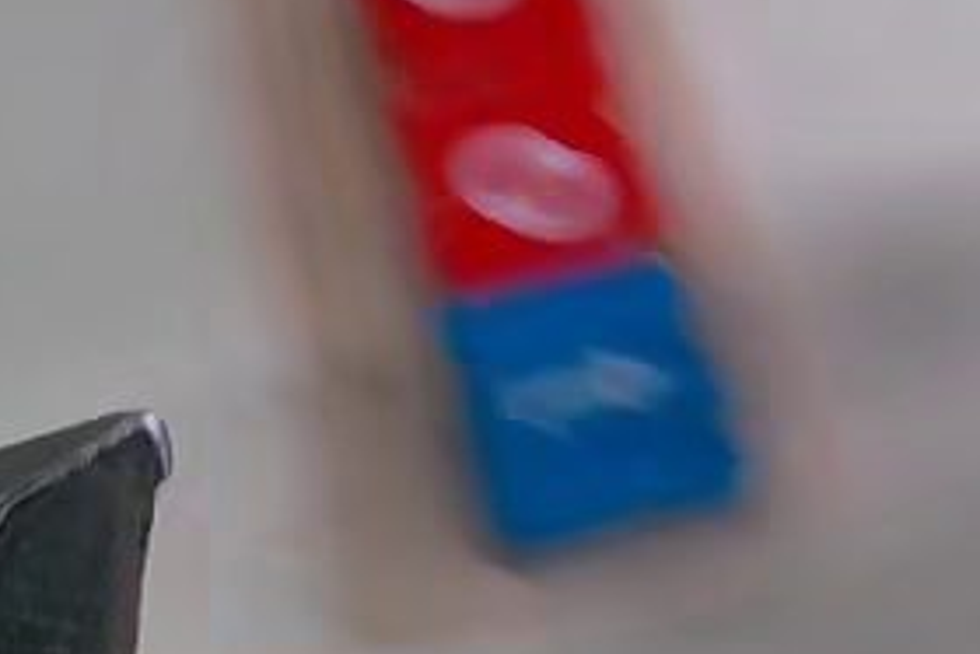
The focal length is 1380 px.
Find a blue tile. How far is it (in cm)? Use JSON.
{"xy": [596, 414], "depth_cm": 15.5}
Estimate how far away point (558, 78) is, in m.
0.171
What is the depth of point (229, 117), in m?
0.187
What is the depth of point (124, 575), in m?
0.093
